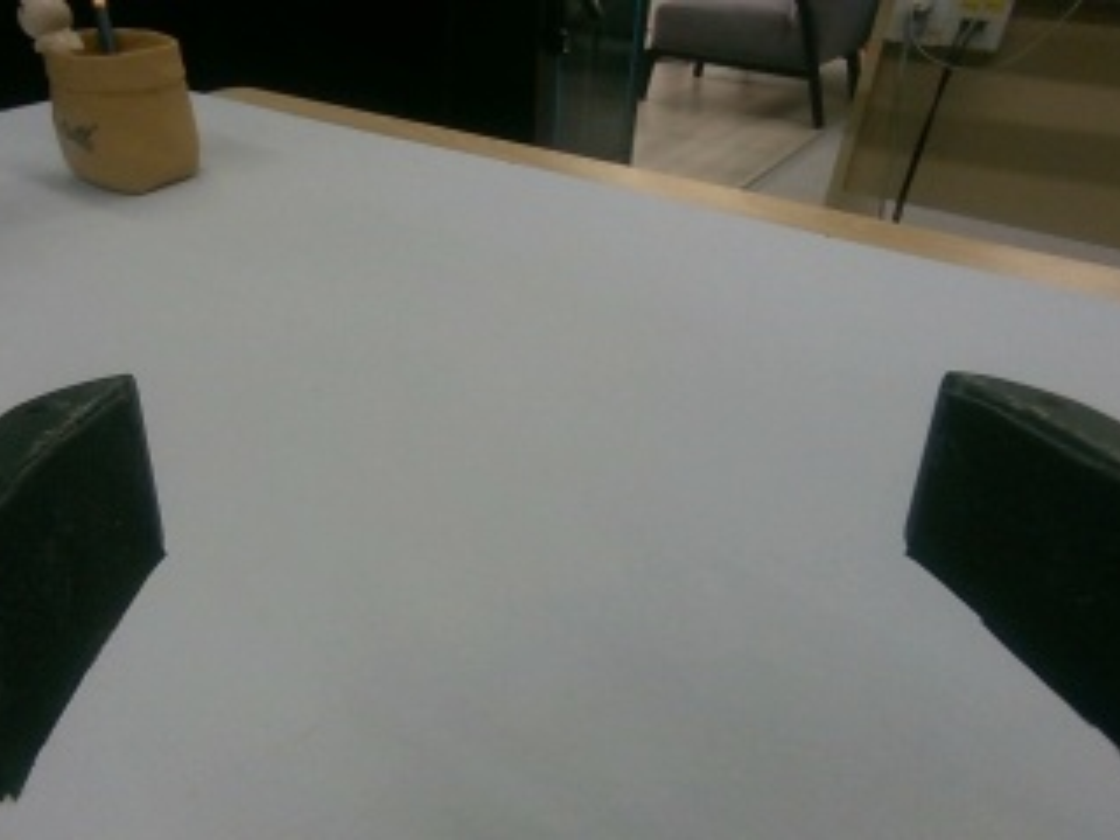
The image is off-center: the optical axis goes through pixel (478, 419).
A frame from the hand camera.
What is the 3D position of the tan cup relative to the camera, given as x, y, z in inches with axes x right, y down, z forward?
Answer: (-7.8, -7.0, 16.4)
